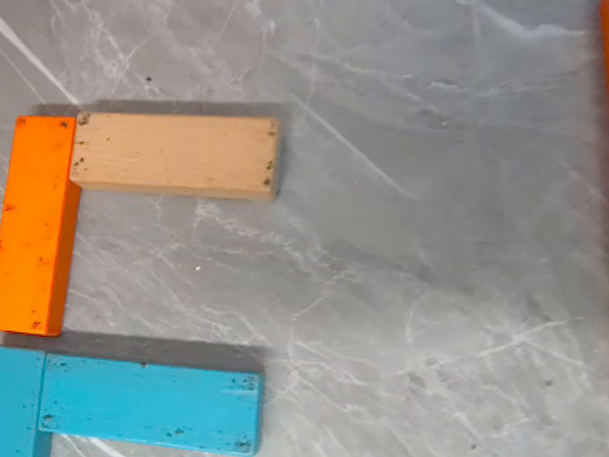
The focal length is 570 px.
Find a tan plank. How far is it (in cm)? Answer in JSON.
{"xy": [199, 157], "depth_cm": 23.6}
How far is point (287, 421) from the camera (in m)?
0.228
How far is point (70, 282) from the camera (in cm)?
25.6
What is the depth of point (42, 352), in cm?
23.8
